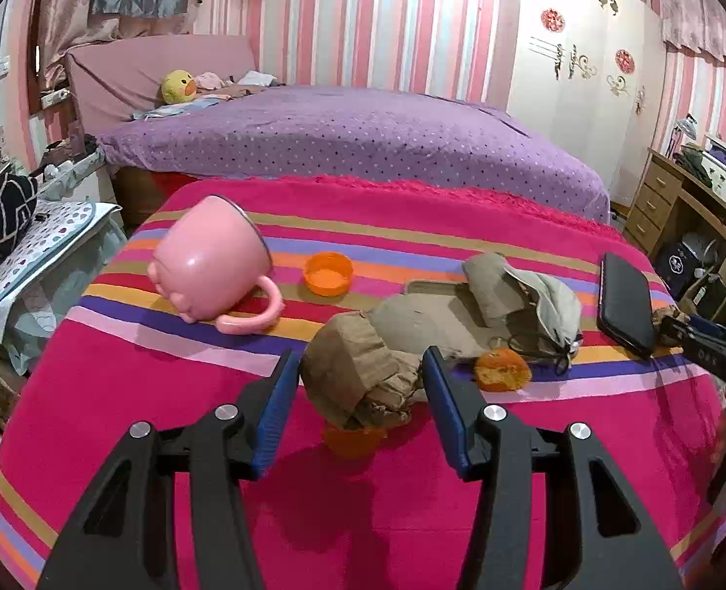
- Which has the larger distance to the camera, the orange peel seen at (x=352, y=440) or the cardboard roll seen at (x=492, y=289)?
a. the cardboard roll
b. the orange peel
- a.
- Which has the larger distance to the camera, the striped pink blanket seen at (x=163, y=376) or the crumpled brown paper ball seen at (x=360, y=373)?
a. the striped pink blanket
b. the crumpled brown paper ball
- a.
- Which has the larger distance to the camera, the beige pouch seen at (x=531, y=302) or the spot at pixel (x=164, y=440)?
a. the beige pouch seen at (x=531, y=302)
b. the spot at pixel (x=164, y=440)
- a.
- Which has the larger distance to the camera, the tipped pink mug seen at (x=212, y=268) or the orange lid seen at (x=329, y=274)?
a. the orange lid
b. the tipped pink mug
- a.
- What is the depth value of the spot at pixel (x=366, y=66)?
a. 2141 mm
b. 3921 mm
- a.
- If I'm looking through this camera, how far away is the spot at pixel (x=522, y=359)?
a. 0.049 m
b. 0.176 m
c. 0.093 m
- b.
